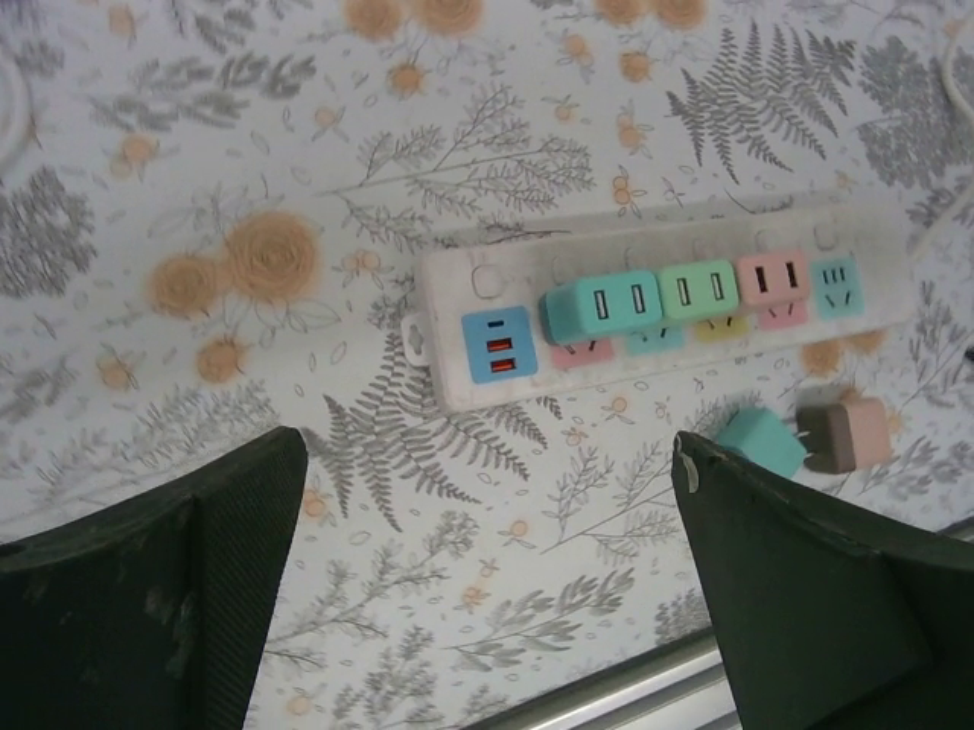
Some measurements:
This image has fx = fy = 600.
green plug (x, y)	[699, 291]
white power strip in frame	true
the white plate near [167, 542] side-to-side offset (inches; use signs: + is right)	not in this picture
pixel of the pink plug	[772, 279]
